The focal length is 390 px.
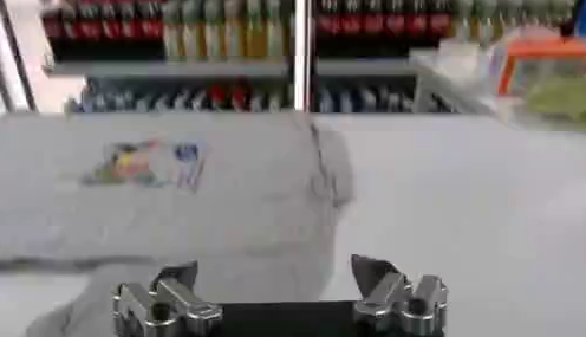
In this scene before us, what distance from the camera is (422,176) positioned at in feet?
1.38

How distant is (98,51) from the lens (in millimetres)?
1314

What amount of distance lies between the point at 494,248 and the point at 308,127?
26.8cm

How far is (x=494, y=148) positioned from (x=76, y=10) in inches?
51.48

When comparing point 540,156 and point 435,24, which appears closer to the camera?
point 540,156

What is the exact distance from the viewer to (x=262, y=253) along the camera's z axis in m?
0.31

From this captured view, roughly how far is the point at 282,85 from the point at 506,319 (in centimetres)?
122.6

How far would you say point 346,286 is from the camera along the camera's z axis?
28.7cm

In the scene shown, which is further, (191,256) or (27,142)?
(27,142)

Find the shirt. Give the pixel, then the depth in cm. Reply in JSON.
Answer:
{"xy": [122, 199], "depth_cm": 36.9}

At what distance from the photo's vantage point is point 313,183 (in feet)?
1.32

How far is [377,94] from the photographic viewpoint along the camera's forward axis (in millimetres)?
1430

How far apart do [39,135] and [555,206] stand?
59.1 cm

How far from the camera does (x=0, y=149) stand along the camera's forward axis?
0.45 meters

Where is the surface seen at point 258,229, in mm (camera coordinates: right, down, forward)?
(-31, 53, 337)

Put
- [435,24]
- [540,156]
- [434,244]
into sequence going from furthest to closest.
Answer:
[435,24] → [540,156] → [434,244]

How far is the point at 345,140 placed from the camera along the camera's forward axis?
1.609ft

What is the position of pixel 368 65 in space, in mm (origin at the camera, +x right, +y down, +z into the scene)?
(243, -336, 1319)
